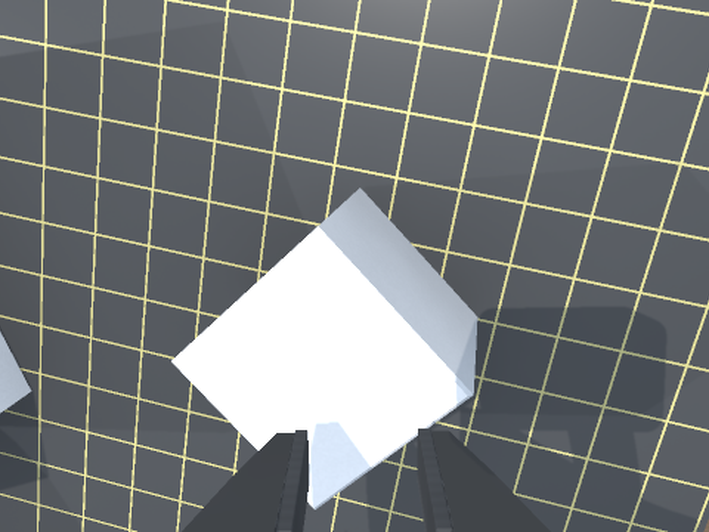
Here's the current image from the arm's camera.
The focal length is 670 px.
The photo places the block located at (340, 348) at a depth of 13.2 centimeters.
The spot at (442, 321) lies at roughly 14.6 centimeters from the camera.
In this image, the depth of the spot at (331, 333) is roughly 13.1 centimeters.
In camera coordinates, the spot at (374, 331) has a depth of 12.9 centimeters.
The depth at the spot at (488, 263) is 16.7 centimeters.
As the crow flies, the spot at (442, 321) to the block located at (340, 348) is 2.6 centimeters.
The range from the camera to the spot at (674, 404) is 16.8 centimeters.
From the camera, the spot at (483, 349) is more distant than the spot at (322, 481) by 3.2 centimeters.
